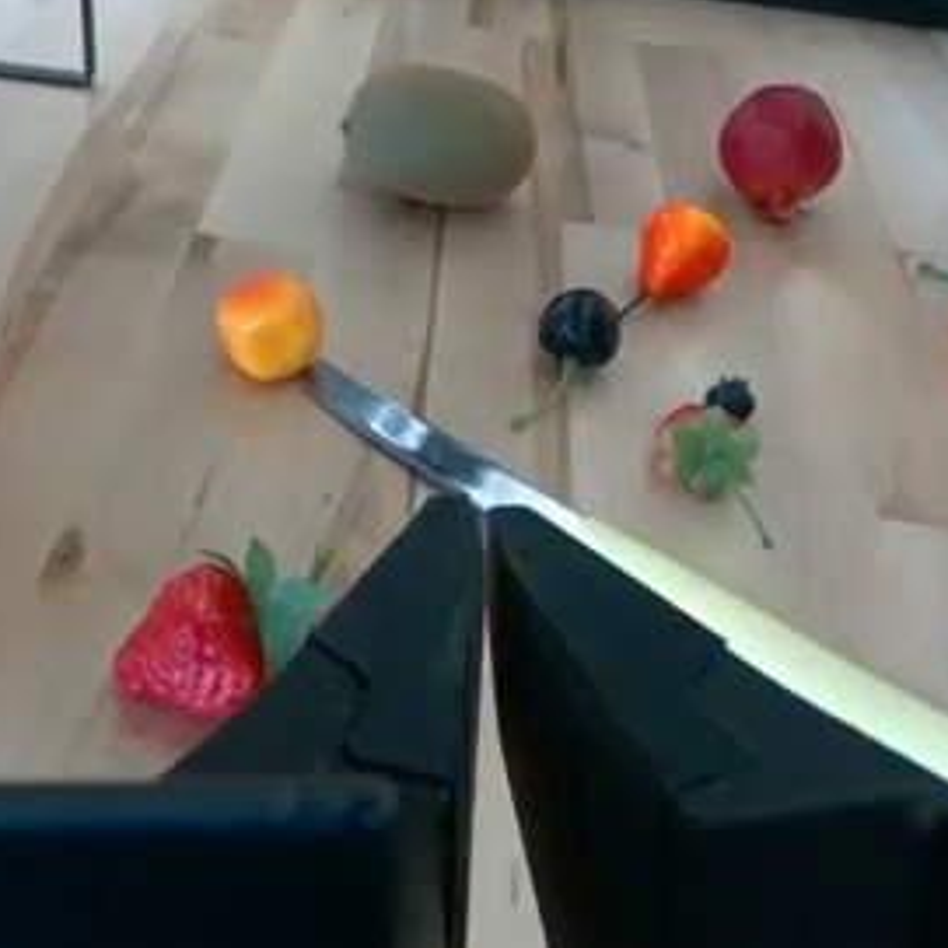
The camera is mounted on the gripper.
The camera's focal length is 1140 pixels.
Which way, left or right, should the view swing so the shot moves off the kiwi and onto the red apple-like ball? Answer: Right.
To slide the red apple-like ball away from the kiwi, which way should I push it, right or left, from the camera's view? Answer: Right.
